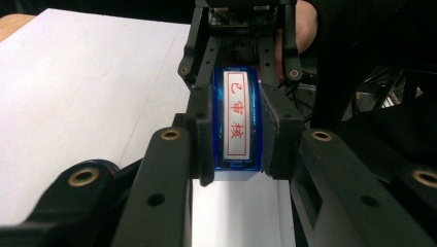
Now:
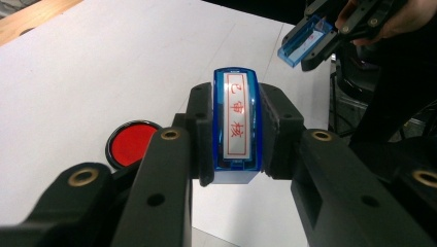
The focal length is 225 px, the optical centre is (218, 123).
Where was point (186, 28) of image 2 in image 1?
[124, 51]
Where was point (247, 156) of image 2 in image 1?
moved
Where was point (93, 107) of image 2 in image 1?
[31, 158]
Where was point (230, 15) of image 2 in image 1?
[169, 30]
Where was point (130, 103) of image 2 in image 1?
[74, 144]
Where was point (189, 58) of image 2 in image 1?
[132, 82]
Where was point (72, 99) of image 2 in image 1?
[4, 154]
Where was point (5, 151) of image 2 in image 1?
out of view
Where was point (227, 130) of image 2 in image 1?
moved
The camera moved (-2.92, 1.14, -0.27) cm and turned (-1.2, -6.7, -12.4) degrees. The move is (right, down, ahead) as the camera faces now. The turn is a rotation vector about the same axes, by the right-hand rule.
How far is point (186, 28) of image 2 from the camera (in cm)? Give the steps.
Match in image 1: (124, 51)
Lens distortion: small
Corrected for the turn = (124, 51) rotated by (1.2, 6.7, 12.4) degrees = (170, 33)
Shift in x = 170 - 186 = -16 px
Pixels from centre = 170 - 218 = -48 px
Depth = (focal length · move right - pixels from centre · move ahead) / shift = (225 · (-2.92) - (-48) · (-0.27)) / (-16) = (-657 - 12.96) / (-16) = -669.96 / (-16) = 41.9 cm
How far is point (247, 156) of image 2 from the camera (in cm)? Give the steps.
Match in image 1: it moved, so can't triangulate
Depth ≈ 10.0 cm
